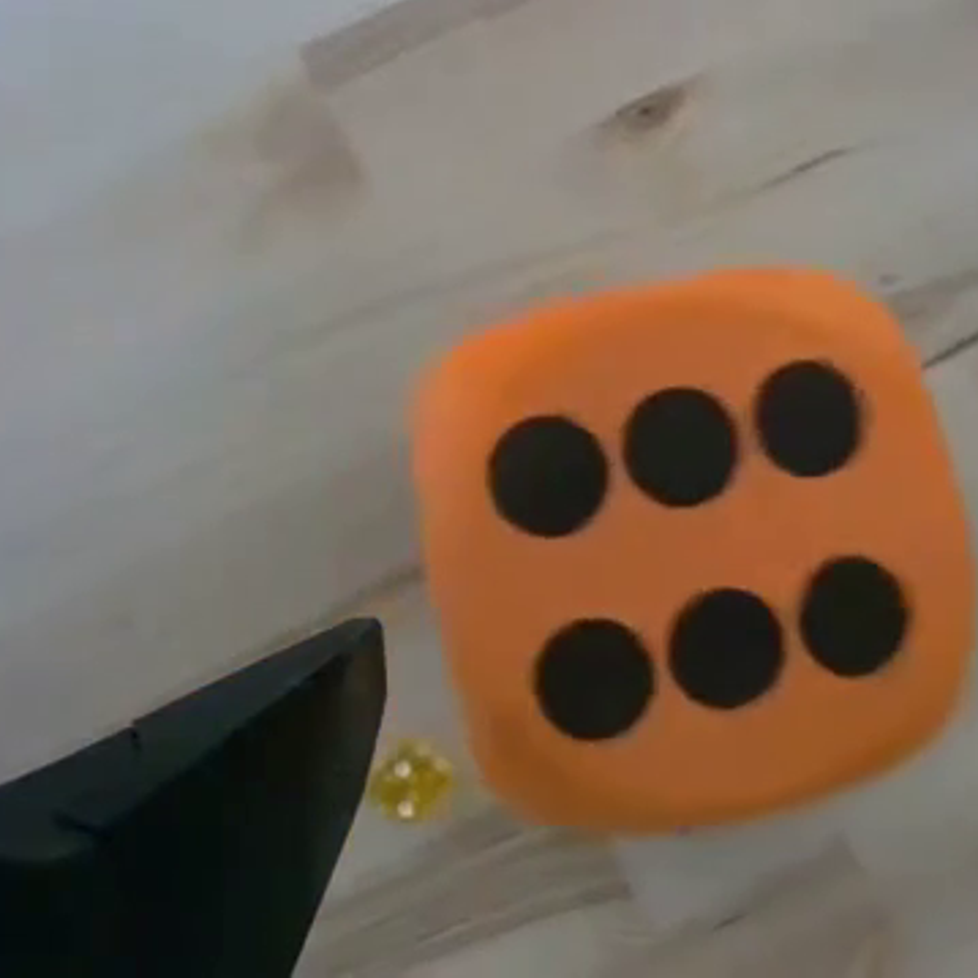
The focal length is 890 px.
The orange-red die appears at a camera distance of 4.9 inches.
